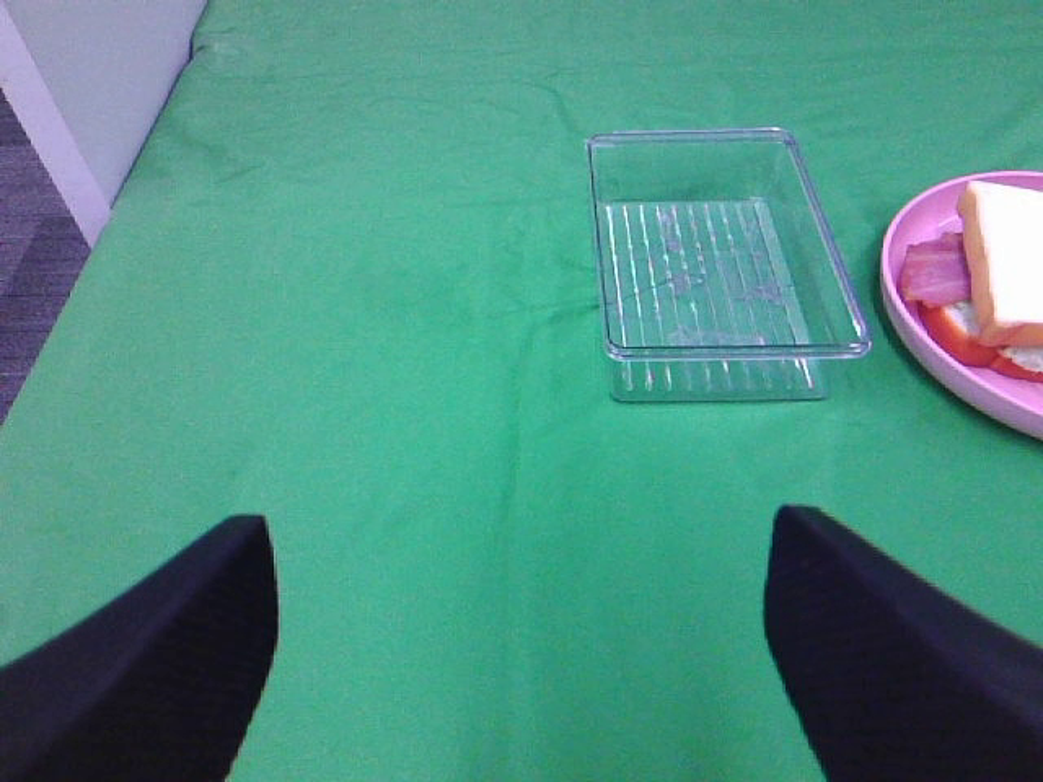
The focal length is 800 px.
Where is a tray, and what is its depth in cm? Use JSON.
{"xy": [717, 261], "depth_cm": 51.5}
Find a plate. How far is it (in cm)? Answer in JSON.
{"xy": [913, 326], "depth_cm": 43.7}
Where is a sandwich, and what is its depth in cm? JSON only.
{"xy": [1003, 277], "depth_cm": 42.7}
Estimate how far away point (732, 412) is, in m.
0.44
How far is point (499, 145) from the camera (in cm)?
60.1
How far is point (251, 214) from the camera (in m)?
0.55
